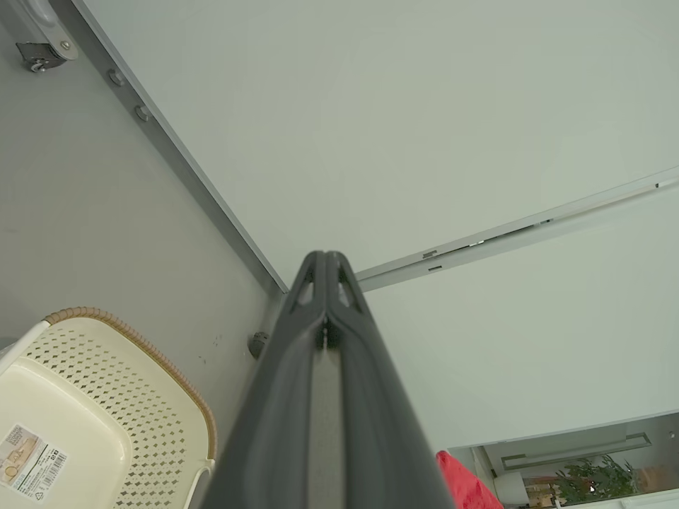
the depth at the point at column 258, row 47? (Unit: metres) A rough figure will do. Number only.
0.62
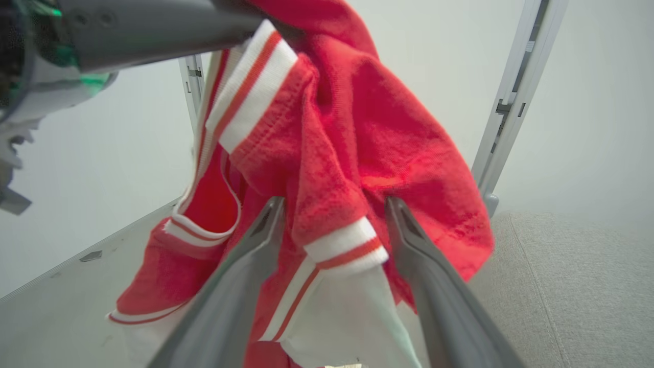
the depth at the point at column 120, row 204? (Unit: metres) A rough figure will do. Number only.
0.72
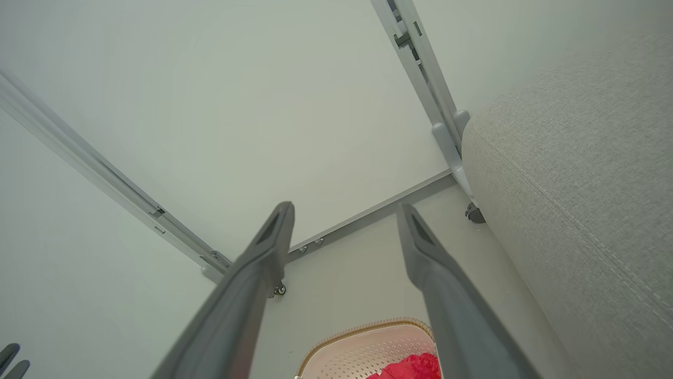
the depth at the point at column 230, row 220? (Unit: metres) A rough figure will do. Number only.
0.97
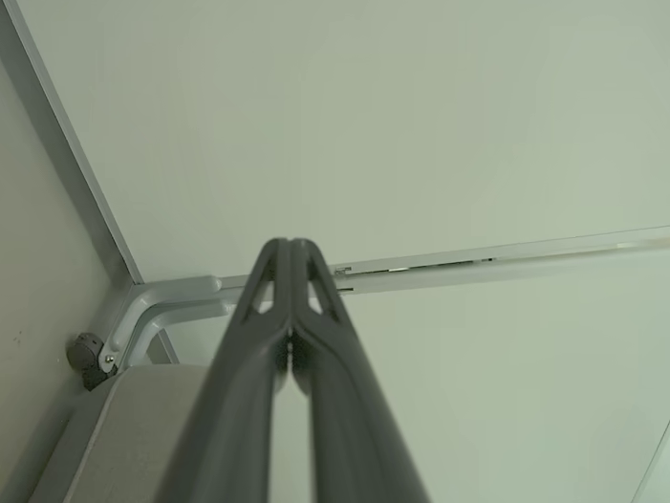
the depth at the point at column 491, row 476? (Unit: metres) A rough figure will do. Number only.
1.37
